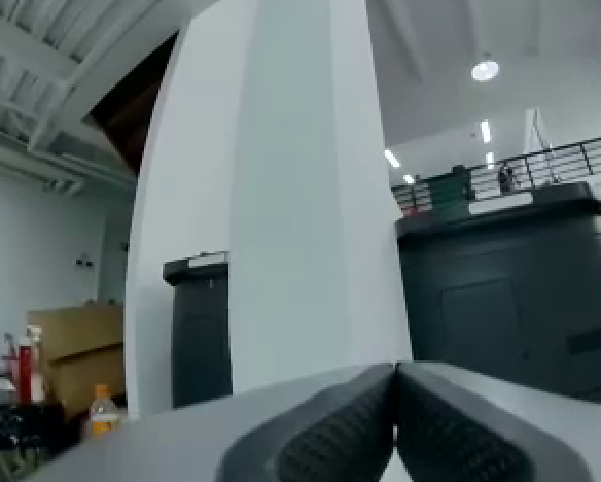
From the camera's point of view, which is nearer: point column 136, row 95 or point column 575, row 145? -> Going with point column 136, row 95.
Point column 235, row 56 is how far from the camera? -> Roughly 5.2 feet.
Looking at this photo, is point column 585, row 118 or point column 521, row 1 farther from where the picture was taken? -> It's point column 585, row 118.
From where this photo was taken, how far away is point column 556, row 1? -> Around 9.9 feet.
Give me the range from the camera to point column 495, row 21. -> Close to 12.5 feet.
